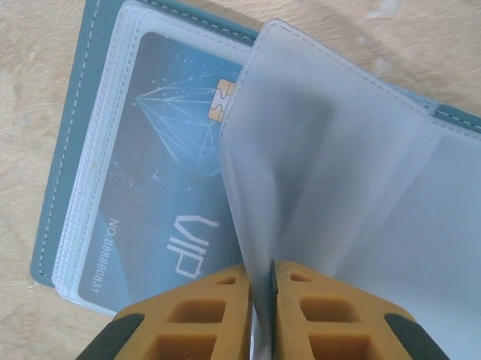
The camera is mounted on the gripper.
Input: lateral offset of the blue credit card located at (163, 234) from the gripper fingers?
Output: Left by 3 cm.
